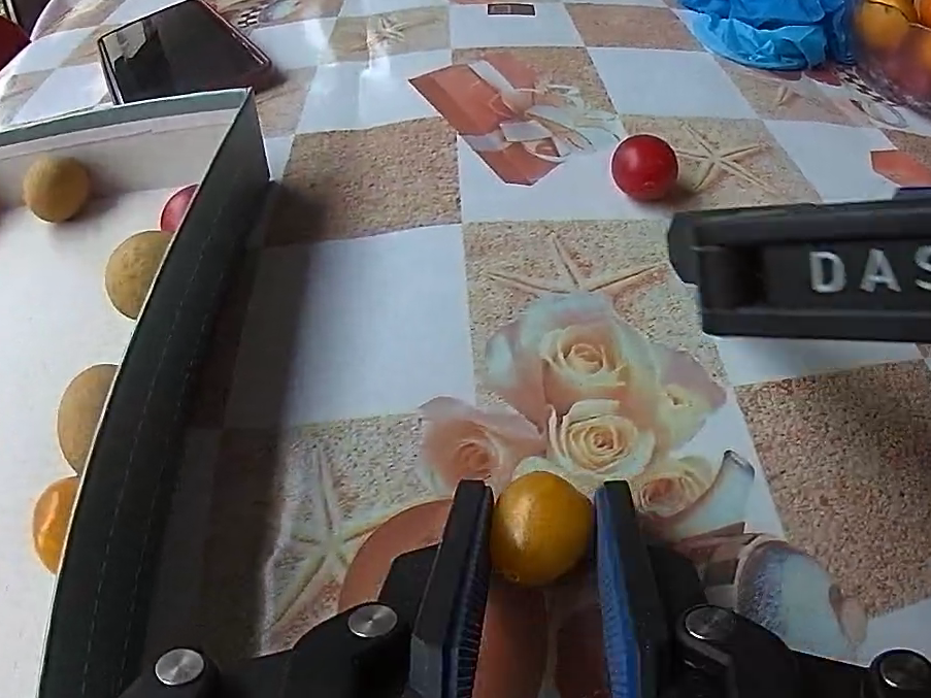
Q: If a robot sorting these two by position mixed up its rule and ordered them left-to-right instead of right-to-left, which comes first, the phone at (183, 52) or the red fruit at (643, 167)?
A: The phone
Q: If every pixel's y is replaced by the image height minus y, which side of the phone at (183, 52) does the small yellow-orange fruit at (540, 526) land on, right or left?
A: Right
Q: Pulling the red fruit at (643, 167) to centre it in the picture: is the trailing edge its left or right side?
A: Right
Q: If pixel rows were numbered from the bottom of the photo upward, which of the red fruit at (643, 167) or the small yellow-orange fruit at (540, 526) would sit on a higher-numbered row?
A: The red fruit
